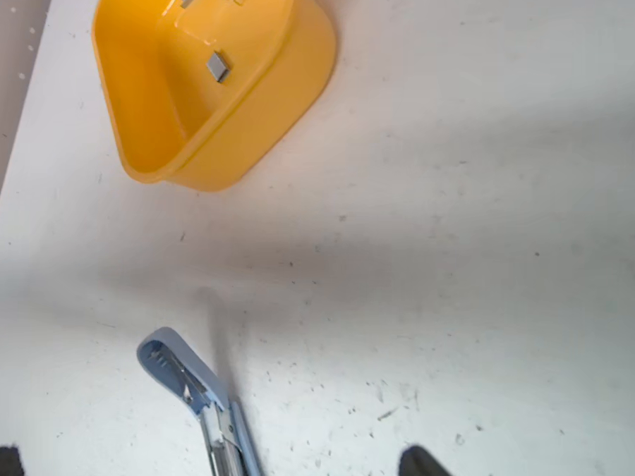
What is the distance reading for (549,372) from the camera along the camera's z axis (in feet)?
0.699

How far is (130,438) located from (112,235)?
0.164 meters

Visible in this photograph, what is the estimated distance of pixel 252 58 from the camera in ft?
1.134

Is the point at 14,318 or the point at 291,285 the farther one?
the point at 14,318

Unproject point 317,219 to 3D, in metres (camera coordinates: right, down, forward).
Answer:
(-0.002, -0.011, 0.287)

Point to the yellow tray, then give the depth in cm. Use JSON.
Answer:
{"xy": [142, 97], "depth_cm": 36.6}

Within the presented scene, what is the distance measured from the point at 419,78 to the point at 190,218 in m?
0.184

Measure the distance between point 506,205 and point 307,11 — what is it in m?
0.137

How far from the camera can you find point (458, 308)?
23.6 cm

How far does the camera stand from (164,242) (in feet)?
1.195

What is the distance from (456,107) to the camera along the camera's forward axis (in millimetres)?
256

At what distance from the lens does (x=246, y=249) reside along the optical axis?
313mm

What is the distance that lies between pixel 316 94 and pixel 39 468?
1.258ft

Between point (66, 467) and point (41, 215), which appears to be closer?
point (66, 467)

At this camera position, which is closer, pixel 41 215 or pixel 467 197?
pixel 467 197

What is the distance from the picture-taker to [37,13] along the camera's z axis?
27.64 inches

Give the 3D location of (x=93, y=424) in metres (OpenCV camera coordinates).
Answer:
(-0.181, 0.142, 0.365)

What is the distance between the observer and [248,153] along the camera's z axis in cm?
30.3
